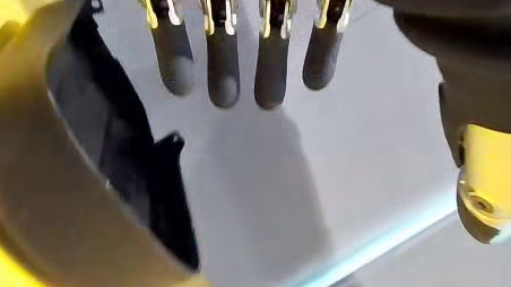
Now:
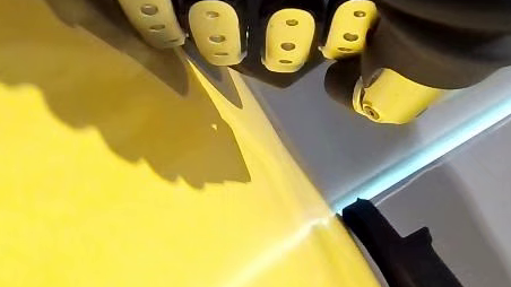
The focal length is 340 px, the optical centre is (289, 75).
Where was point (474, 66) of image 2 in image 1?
on the gripper
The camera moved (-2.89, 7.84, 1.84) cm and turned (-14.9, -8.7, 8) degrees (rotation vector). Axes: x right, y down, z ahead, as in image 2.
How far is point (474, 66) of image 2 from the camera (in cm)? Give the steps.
Match in image 1: it moves with the camera, so can't triangulate
Depth ~ 6.9 cm
